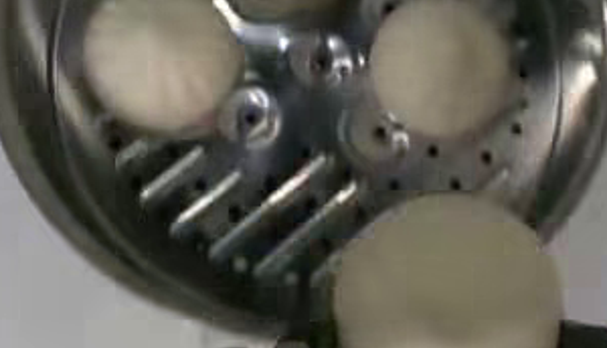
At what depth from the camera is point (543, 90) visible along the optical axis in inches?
14.66

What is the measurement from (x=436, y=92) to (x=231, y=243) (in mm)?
135

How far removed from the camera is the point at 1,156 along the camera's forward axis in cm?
52.7

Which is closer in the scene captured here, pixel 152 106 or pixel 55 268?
pixel 152 106

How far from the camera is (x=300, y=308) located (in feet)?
1.173

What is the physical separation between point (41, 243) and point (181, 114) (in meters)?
0.223

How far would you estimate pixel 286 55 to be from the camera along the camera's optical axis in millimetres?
385

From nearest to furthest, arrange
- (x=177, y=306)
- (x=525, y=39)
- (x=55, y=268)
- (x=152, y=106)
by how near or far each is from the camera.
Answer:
(x=177, y=306) → (x=152, y=106) → (x=525, y=39) → (x=55, y=268)

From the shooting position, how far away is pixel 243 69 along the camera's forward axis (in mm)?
382

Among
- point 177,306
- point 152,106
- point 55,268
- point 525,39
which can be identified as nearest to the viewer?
point 177,306

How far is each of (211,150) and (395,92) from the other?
105 mm

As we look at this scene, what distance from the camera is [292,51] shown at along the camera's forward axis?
0.385 meters

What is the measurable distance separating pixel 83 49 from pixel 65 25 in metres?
0.039

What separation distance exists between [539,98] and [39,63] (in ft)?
0.871

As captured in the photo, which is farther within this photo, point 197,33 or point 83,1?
point 83,1

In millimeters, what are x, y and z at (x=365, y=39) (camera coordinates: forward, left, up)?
(386, -36, 77)

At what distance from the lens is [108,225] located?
0.358 m

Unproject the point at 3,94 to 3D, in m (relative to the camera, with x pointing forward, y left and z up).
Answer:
(0.308, 0.125, 0.034)

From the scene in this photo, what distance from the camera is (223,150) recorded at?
376 millimetres

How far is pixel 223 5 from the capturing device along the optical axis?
388 mm

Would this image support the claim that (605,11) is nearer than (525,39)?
Yes

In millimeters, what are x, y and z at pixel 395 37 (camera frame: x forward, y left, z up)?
(354, -50, 72)

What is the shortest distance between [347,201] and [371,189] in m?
0.015
